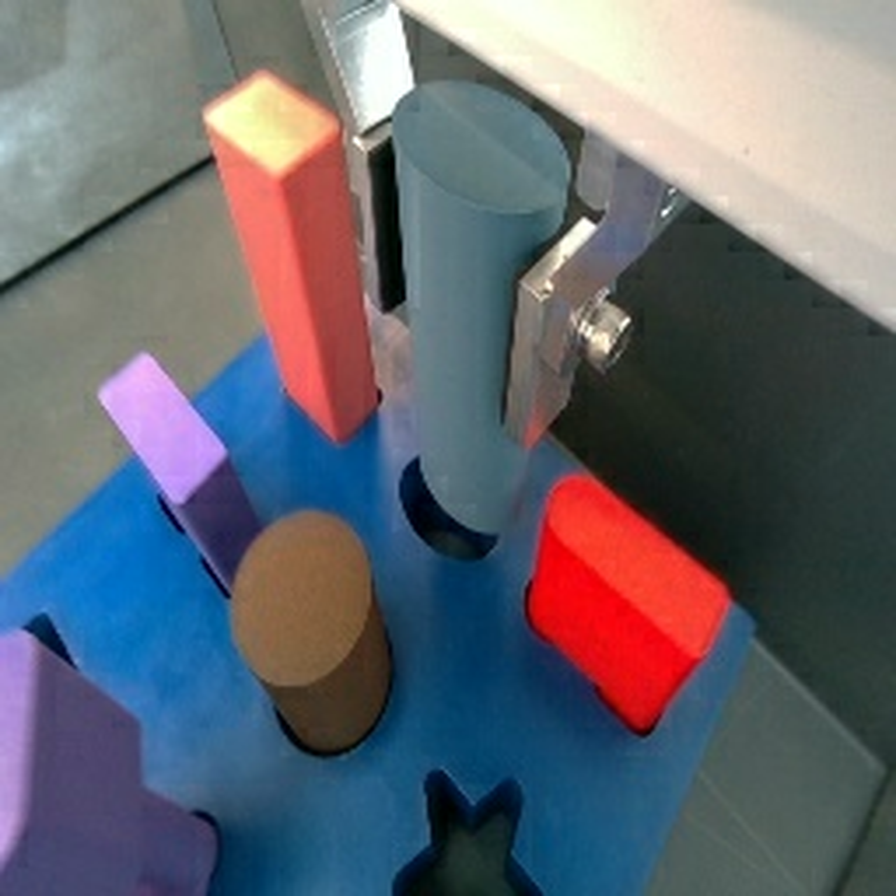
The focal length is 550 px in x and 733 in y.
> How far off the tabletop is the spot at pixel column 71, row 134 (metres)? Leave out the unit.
0.037
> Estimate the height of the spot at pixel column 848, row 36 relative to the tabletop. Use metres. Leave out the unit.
0.211
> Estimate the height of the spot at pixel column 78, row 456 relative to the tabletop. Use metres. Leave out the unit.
0.000
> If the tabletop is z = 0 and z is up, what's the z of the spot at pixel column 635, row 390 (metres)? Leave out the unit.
0.041
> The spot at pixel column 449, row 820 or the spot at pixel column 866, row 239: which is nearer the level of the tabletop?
spot at pixel column 449, row 820
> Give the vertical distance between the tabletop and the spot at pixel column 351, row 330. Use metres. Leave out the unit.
0.090
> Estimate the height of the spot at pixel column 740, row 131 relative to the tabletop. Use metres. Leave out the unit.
0.204
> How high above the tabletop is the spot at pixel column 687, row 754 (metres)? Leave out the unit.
0.049
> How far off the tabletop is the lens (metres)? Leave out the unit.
0.241
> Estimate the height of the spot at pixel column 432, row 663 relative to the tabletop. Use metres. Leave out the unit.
0.049
